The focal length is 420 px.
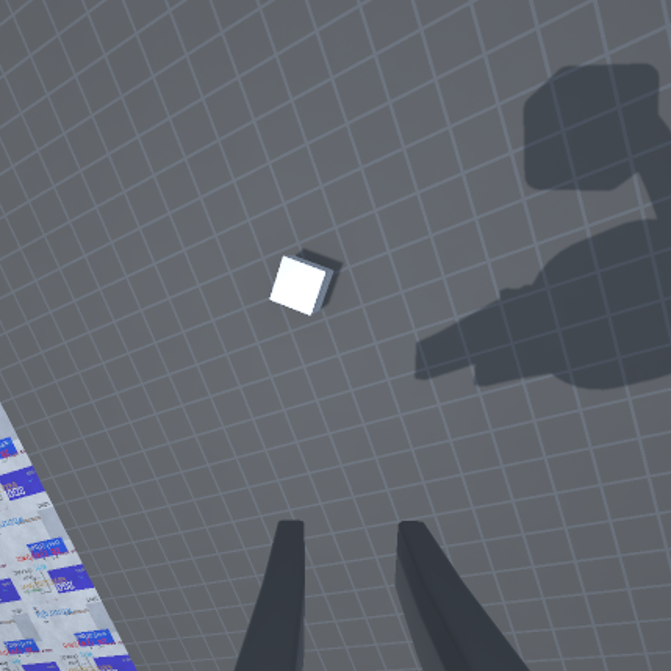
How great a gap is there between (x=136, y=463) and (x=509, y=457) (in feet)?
0.849

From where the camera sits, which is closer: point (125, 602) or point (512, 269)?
point (512, 269)

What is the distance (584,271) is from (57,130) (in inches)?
12.63

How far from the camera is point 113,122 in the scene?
10.05 inches

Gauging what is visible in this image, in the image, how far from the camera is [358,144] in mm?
235

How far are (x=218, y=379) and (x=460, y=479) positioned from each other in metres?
0.168

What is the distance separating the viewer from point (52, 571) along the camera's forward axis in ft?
3.786

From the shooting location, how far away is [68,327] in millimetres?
287

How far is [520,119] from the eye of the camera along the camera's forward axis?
0.221m

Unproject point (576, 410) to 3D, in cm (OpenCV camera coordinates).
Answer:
(13.3, 4.3, 24.0)

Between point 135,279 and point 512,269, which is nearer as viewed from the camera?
point 512,269

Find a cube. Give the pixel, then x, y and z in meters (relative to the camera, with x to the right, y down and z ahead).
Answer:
(301, 285), at (-0.020, -0.026, 0.228)

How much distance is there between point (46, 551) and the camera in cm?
114.3

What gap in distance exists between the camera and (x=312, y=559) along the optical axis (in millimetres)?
286

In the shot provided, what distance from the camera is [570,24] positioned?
0.212 meters

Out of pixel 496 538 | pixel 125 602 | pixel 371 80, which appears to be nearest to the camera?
pixel 371 80

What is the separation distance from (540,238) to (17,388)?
1.222ft

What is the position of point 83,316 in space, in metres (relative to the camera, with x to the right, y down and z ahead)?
(-0.179, -0.013, 0.283)
